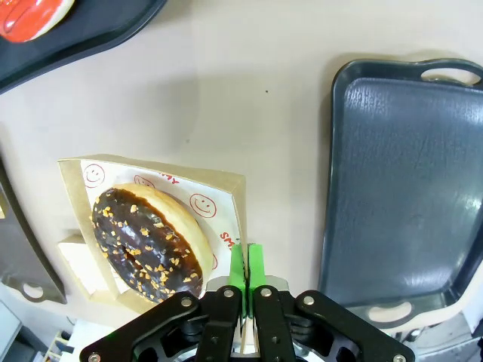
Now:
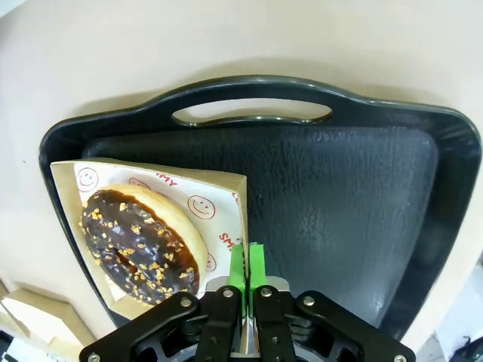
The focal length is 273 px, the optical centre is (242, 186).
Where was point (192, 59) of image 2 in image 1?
[420, 43]
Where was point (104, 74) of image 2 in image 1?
[370, 37]
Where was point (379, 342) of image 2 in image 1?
on the gripper
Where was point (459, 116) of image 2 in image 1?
out of view
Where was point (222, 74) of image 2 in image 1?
[432, 54]
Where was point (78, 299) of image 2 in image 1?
[260, 235]
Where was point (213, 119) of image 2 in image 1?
[430, 77]
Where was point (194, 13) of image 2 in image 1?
[422, 19]
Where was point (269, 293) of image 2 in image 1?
on the gripper
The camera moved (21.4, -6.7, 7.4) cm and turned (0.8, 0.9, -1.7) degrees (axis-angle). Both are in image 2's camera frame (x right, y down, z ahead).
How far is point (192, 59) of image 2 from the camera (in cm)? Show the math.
Same point in image 1: (420, 43)
Lens distortion: too large to triangulate
Depth by eye ≈ 14.2 cm
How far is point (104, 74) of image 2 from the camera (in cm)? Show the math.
Same point in image 1: (370, 37)
Lens distortion: too large to triangulate
Depth by eye ≈ 14.9 cm
